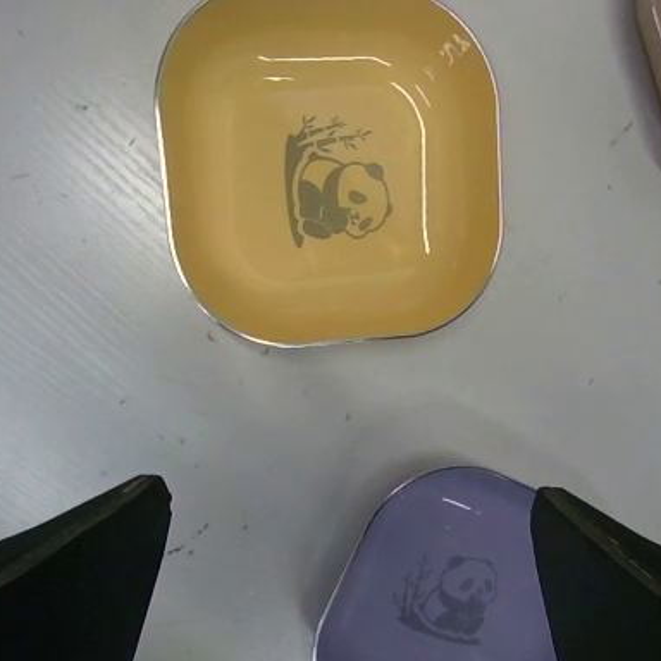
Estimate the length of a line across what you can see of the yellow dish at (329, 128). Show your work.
Physical size ≈ 14.1 cm
Edges: (165, 176), (498, 163)
Apparent size = √((498 − 165)² + (176 − 163)²) = 333 px
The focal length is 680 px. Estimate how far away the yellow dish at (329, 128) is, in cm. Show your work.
Distance = focal length × physical size / apparent size = 680 × 14.1 / 333 = 28.8 cm
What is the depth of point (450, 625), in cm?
36.2
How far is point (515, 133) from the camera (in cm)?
32.7
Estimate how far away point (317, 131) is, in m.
0.305
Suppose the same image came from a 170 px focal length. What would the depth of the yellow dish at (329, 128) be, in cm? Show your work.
Distance = focal length × physical size / apparent size = 170 × 14.1 / 333 = 7.2 cm
